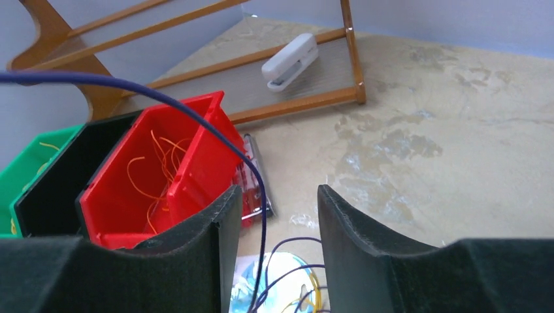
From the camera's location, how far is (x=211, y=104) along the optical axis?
0.307m

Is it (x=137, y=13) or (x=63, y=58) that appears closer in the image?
(x=63, y=58)

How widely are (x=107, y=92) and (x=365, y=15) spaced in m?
0.510

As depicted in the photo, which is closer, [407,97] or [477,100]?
[477,100]

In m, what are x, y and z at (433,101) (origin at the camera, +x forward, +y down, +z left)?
(0.336, -0.071, -0.180)

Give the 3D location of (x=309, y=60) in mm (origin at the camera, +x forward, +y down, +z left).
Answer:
(435, -155, -42)

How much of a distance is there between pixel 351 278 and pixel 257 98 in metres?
0.409

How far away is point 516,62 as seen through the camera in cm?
33.3

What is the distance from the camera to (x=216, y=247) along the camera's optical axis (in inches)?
3.55

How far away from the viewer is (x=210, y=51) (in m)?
0.660

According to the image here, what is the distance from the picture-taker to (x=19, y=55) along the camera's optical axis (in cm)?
42.2

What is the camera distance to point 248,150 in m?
0.359

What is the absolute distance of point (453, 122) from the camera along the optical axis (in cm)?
30.6

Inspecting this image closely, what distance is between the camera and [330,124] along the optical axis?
1.202 feet

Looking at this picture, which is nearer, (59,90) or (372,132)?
(372,132)

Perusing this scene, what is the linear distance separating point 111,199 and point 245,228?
0.144 m

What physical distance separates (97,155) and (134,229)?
16.2 centimetres

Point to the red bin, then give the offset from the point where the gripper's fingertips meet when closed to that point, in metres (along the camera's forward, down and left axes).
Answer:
[196, 157], offset (0.115, -0.019, 0.078)
